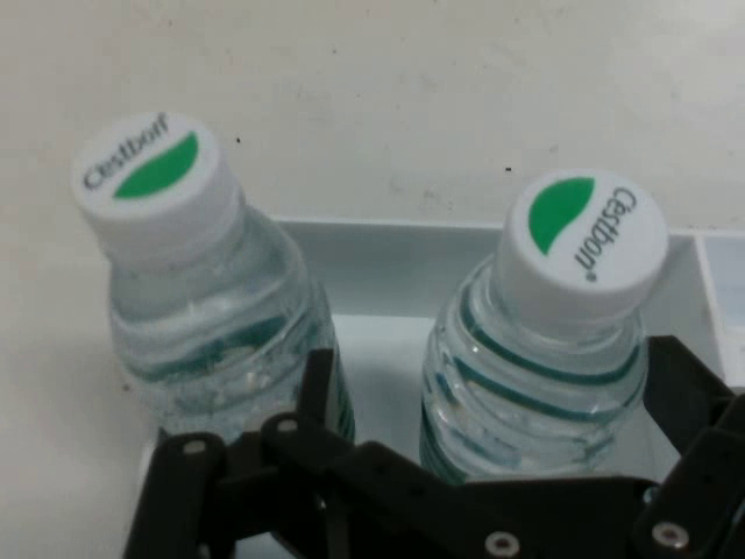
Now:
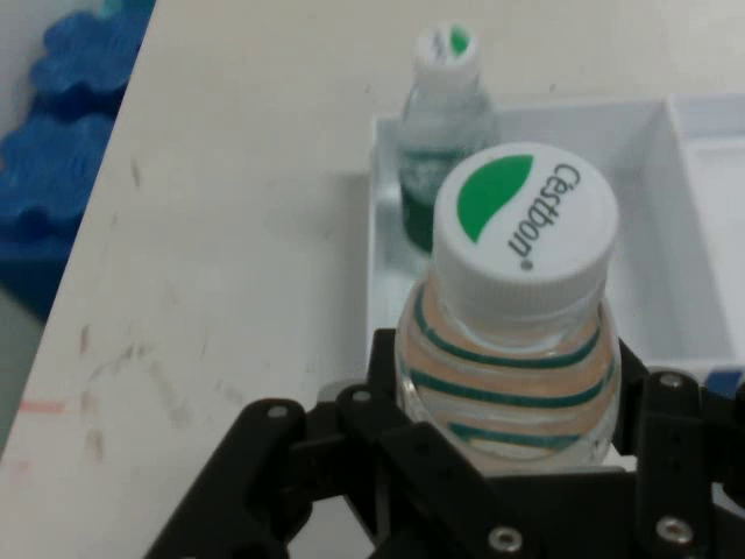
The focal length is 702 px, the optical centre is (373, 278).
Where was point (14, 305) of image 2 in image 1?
out of view
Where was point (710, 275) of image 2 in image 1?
out of view
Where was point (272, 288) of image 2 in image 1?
[5, 461]
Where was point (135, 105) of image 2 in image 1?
out of view
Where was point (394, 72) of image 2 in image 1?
[280, 99]
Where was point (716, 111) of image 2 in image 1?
out of view
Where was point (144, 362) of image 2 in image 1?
out of view
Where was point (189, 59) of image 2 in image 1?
out of view
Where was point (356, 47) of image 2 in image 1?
[232, 53]
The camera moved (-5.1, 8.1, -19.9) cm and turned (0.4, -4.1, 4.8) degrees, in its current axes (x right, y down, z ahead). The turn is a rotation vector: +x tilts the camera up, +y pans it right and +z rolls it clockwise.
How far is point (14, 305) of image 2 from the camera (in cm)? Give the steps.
In image 1: out of view, so can't triangulate
Depth by eye ≈ 71.3 cm
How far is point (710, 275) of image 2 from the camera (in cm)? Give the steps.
In image 1: out of view, so can't triangulate
Depth by eye ≈ 38.0 cm
